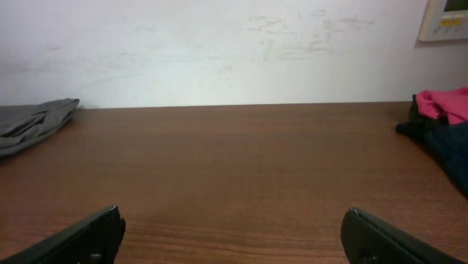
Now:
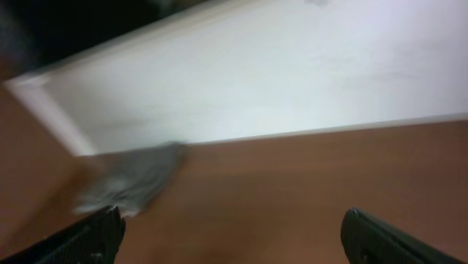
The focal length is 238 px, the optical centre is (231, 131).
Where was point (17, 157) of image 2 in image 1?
out of view
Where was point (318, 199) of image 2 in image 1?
[241, 157]
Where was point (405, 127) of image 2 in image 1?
[330, 107]
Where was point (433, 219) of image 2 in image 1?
[356, 174]
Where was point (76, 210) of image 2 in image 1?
out of view
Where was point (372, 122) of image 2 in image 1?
[301, 101]
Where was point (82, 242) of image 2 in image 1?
on the gripper
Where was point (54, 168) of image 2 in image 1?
out of view
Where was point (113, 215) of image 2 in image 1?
on the gripper
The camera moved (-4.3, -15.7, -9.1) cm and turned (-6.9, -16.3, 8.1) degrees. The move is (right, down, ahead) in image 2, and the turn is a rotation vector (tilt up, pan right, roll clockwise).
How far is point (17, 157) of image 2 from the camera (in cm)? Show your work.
Same point in image 1: out of view, so can't triangulate
Depth by eye ≈ 86.9 cm
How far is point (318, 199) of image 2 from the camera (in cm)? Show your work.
Same point in image 1: (241, 157)
Lens distortion: small
Corrected for the turn = (241, 157) rotated by (6.9, 16.3, -8.1) degrees = (313, 122)
Parallax in y = 122 - 199 = -77 px
Pixels from centre = 122 - 131 = -9 px
Depth = (focal length · move down - pixels from centre · move ahead) / parallax = (238 · (-15.7) - (-9) · (-9.1)) / (-77) = (-3736.6 - 81.9) / (-77) = -3818.5 / (-77) = 49.6 cm
